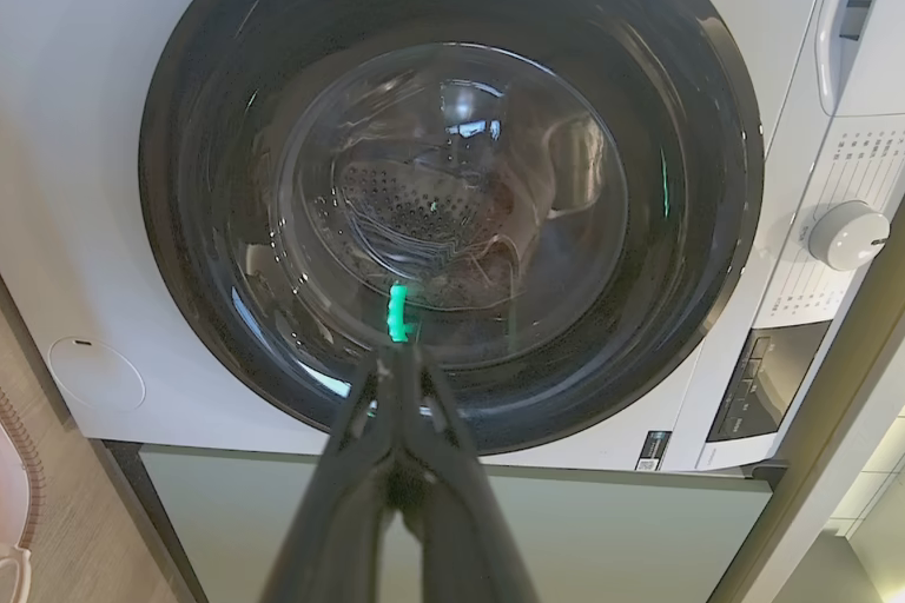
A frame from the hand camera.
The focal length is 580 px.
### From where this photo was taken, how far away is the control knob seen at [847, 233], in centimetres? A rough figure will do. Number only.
42

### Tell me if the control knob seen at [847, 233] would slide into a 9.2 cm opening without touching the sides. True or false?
True

